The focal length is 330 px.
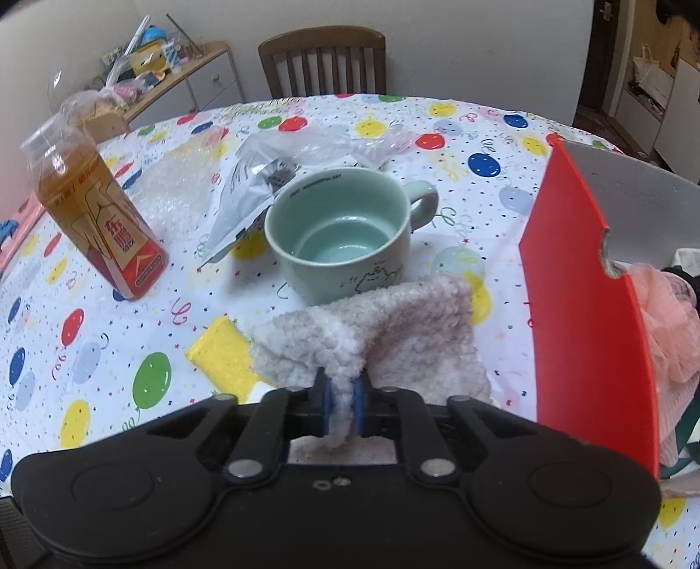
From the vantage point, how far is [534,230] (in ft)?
0.695

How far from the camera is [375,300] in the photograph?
150 millimetres

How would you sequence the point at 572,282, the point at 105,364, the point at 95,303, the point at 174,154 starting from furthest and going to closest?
the point at 174,154
the point at 95,303
the point at 105,364
the point at 572,282

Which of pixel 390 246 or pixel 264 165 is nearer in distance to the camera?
pixel 390 246

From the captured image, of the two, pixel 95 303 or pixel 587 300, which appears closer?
pixel 587 300

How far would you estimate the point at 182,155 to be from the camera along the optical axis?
15.75 inches

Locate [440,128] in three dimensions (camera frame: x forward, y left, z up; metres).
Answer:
(0.366, -0.125, 0.219)

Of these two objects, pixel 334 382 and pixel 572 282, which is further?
pixel 572 282

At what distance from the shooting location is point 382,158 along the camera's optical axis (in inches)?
12.68

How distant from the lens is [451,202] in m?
0.287

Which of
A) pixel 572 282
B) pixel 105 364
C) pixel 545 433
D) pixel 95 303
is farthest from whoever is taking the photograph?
pixel 95 303

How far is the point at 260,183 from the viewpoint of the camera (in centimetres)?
20.7

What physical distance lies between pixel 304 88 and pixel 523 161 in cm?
99.0

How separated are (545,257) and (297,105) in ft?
1.428

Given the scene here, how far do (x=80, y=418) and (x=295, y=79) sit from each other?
3.914 ft

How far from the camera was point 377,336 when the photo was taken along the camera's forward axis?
0.473ft

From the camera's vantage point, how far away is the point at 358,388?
11.4 cm

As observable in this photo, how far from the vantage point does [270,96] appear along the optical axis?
1.072 m

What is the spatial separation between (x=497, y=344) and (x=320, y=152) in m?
0.286

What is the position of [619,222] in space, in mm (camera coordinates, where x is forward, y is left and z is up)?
(193, -230, 64)

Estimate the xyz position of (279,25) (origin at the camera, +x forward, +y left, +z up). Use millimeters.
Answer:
(811, 220, 938)

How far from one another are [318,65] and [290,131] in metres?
0.793

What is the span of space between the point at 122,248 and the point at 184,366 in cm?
11.9
